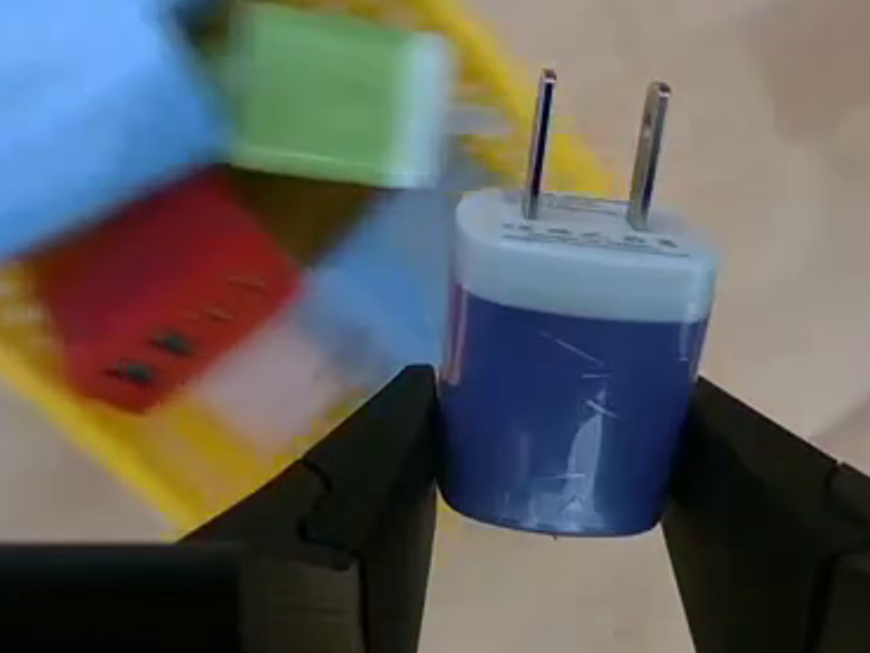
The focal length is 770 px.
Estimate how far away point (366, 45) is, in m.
0.14
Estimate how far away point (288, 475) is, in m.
0.07
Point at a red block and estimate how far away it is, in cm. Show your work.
Location: (175, 276)
Edges: (64, 356), (254, 217)
Size in pixels = √((254 - 64)² + (356 - 217)²) = 235 px
True size ≈ 4.4 cm
Distance from the camera = focal length × true size / size in pixels = 770 × 4.4 / 235 = 14.4 cm
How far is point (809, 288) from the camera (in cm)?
26.7
